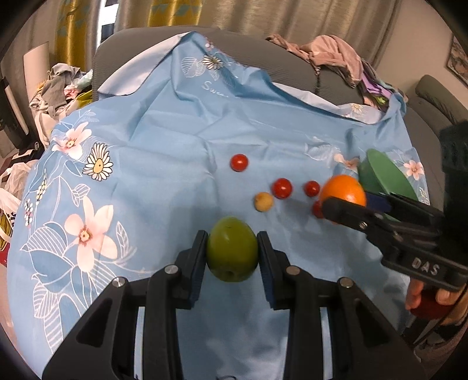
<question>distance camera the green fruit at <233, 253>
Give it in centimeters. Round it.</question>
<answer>9 cm</answer>
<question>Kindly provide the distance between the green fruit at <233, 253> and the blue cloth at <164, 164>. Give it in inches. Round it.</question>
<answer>7 in</answer>
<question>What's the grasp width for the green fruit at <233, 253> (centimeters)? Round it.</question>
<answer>3 cm</answer>
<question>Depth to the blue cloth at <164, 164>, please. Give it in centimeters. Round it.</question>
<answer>22 cm</answer>
